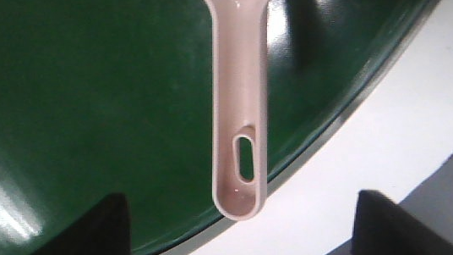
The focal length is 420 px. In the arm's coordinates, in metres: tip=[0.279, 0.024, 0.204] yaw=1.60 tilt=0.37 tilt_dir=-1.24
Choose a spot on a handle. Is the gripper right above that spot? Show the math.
Handle: pixel (239, 8)
Where the gripper would land: (337, 38)
Offset right in the image ≈ -0.049 m
Offset up in the image ≈ 0.027 m
Image right, in the arm's axes = (cos(yaw), sin(yaw)) = (cos(1.60), sin(1.60)) = (-0.029, 1.000)
Image up, in the arm's axes = (-sin(yaw), cos(yaw)) = (-1.000, -0.029)
Move = offset right × image right + offset up × image up = -0.049 × (-0.029, 1.000) + 0.027 × (-1.000, -0.029) = (-0.026, -0.050) m
Goal = tip + move = (0.279, 0.024) + (-0.026, -0.050) = (0.253, -0.026) m
Length of the move = √((-0.026)² + (-0.050)²) = 0.056 m
Lined up (within 0.02 m)? 0.056 ≥ 0.02, so no
